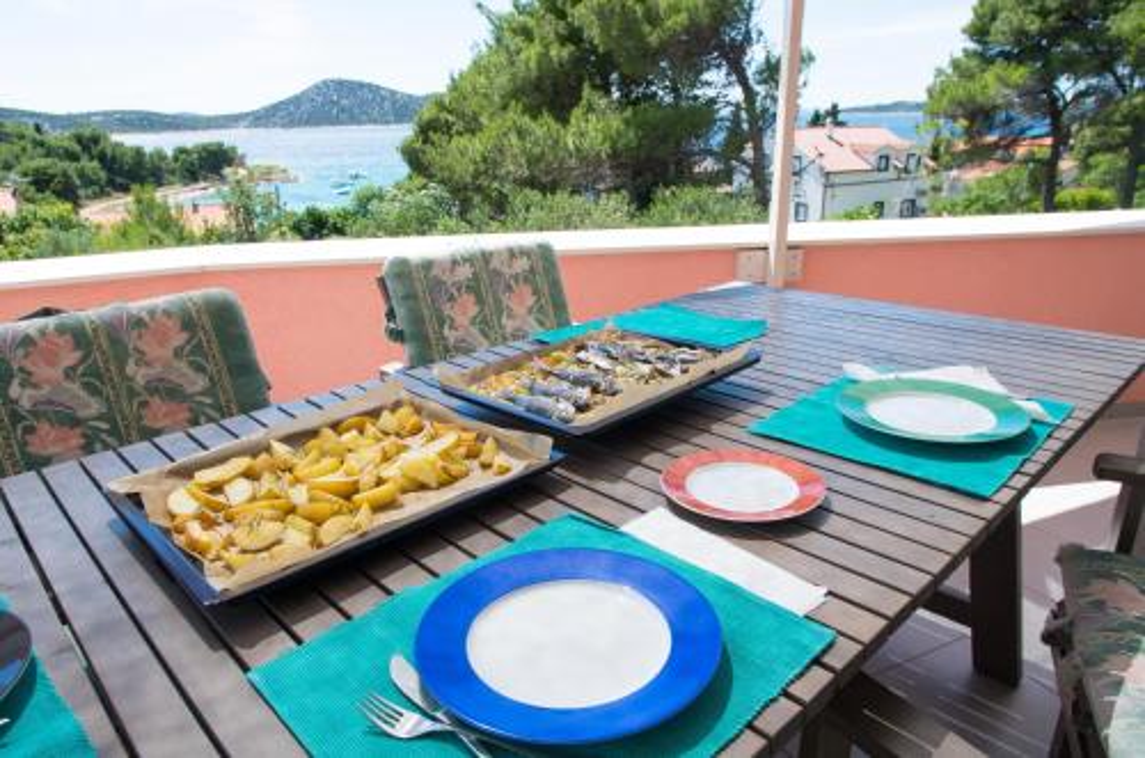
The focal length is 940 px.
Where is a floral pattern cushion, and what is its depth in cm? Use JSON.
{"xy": [472, 301], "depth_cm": 200.5}
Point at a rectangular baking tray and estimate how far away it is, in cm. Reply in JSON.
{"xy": [312, 564], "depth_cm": 95.9}
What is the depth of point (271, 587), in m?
0.937
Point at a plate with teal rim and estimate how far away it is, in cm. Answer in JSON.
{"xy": [933, 411], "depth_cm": 134.8}
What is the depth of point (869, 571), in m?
0.984
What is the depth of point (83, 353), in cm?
147.2
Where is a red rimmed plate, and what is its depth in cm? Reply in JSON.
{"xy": [743, 486], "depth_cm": 114.5}
